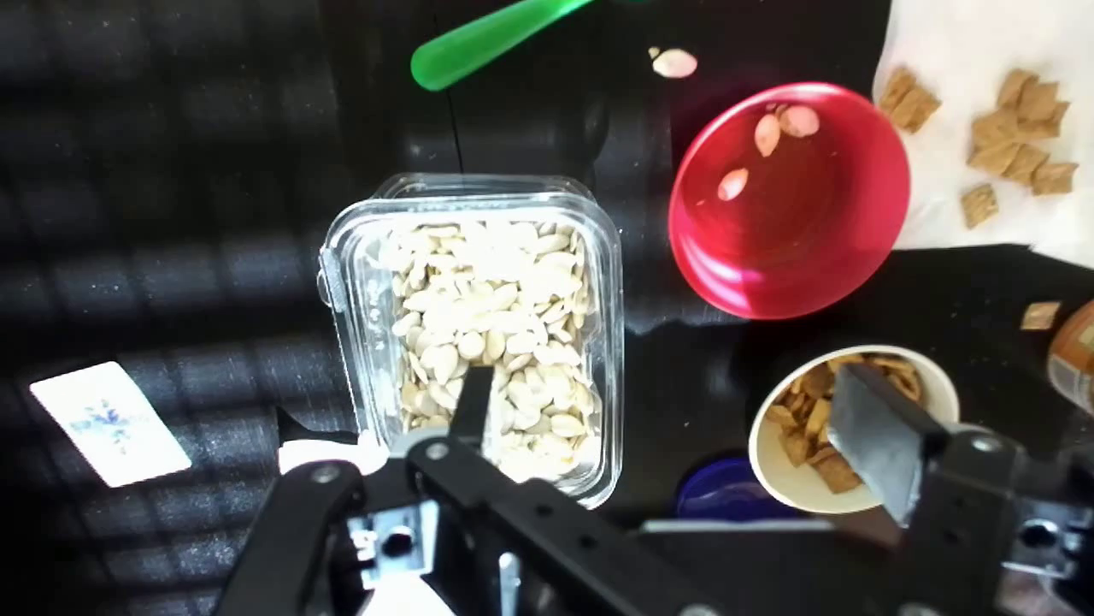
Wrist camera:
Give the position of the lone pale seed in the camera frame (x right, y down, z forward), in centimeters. (6.4, -12.9, 32.4)
